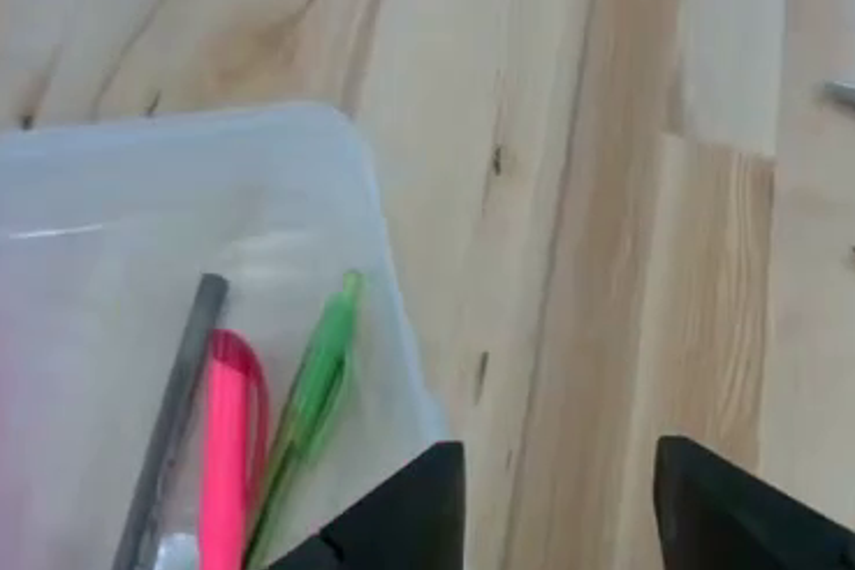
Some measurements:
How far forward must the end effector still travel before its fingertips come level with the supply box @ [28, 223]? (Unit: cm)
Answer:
12.5 cm.
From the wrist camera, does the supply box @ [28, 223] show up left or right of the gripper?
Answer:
Left.
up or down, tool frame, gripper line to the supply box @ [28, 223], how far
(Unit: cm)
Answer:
Up 1.4 cm.
